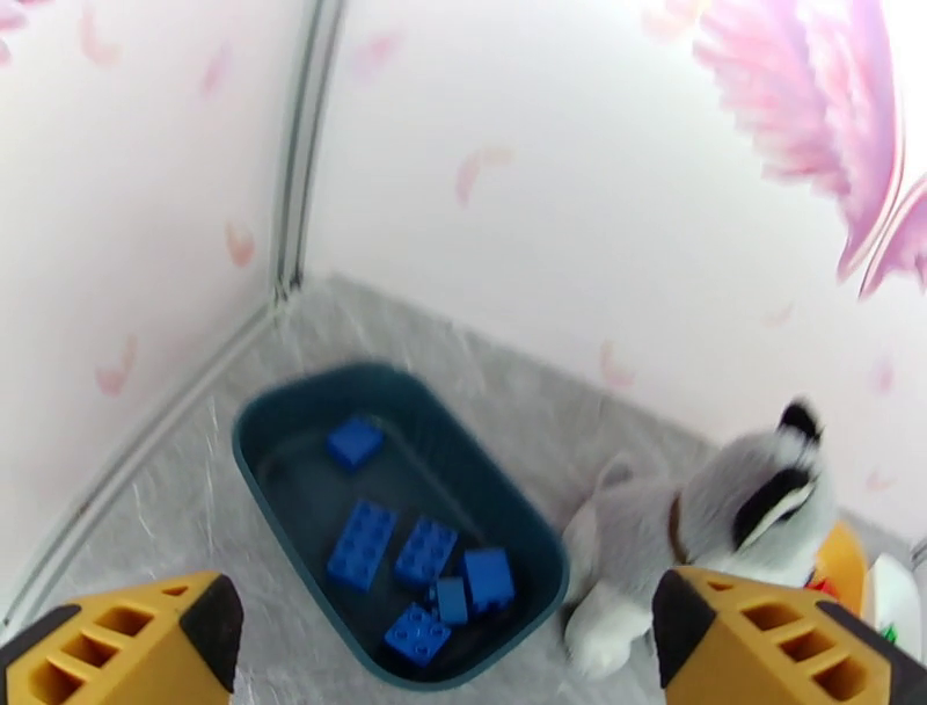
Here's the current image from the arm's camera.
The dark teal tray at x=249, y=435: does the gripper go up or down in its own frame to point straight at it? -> down
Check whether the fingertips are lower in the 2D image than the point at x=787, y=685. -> no
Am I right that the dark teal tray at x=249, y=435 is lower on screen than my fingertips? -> no
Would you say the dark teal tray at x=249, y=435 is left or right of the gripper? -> left
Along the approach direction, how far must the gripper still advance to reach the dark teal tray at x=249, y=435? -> about 215 mm
